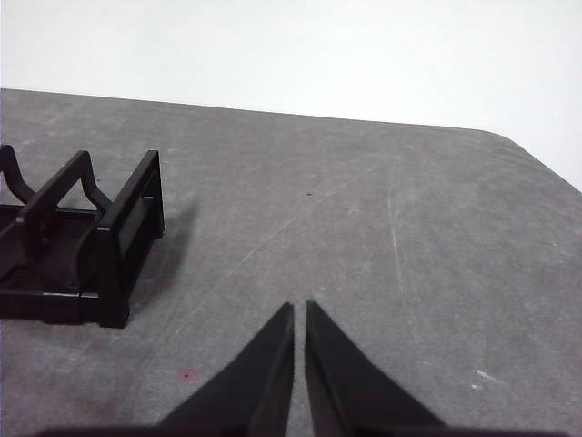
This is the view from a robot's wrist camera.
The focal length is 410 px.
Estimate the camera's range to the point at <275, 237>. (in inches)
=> Roughly 15.1 inches
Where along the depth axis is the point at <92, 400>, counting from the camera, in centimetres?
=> Roughly 22.7 centimetres
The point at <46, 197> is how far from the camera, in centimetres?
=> Roughly 26.3 centimetres
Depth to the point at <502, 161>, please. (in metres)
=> Roughly 0.623 metres
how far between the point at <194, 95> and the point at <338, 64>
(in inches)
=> Roughly 9.7 inches
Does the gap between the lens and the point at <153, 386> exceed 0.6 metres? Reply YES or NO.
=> NO
